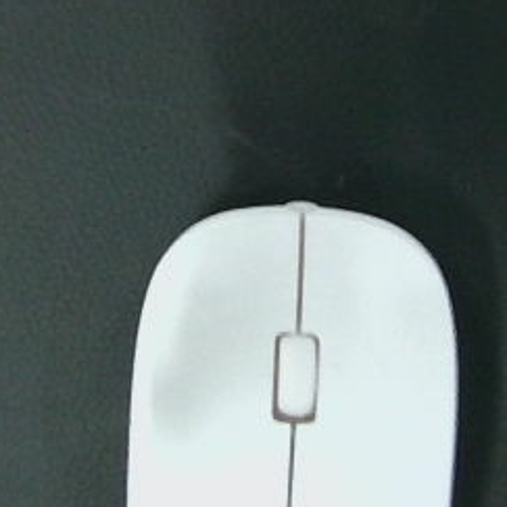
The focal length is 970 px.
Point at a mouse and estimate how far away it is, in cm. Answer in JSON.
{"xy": [293, 401], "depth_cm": 16.7}
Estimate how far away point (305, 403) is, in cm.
16.7
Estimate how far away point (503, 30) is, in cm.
16.9
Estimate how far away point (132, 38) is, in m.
0.171
